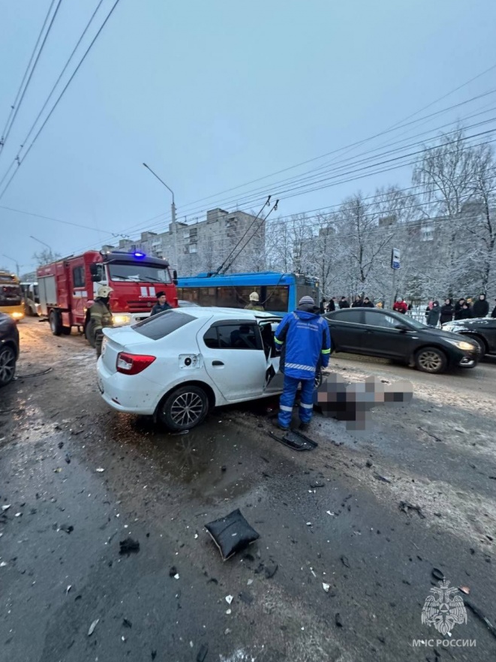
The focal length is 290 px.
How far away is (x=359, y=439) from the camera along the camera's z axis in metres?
3.69

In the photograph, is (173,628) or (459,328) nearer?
(173,628)

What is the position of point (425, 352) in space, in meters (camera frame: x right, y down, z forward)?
(4.15, 0.50, 6.79)

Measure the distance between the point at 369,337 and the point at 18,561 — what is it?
7.41m

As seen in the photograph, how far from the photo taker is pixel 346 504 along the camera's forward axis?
2556 mm

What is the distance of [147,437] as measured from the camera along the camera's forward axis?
353cm

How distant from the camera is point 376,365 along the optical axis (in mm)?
7330

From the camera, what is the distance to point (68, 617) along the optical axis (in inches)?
64.3

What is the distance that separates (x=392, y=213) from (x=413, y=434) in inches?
915

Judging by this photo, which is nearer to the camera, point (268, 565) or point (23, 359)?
point (268, 565)

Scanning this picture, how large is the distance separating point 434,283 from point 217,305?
15411mm

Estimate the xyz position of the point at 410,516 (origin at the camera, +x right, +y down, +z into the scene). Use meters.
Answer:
(1.37, 1.57, 2.45)

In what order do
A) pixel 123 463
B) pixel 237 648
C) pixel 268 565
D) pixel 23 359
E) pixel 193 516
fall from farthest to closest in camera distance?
pixel 23 359
pixel 123 463
pixel 193 516
pixel 268 565
pixel 237 648

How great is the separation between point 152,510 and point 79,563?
23.2 inches

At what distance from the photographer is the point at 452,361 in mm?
6525

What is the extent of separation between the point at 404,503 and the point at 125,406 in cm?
300

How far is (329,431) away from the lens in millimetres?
3861

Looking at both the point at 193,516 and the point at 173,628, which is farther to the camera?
the point at 193,516

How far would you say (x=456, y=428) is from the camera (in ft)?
13.2

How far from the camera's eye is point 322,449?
342cm

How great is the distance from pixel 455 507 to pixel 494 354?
7.76 meters

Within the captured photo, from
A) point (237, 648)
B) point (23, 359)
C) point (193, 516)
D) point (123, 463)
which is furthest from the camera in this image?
point (23, 359)

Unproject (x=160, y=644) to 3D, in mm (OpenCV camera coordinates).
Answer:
(-461, 1642, 1518)
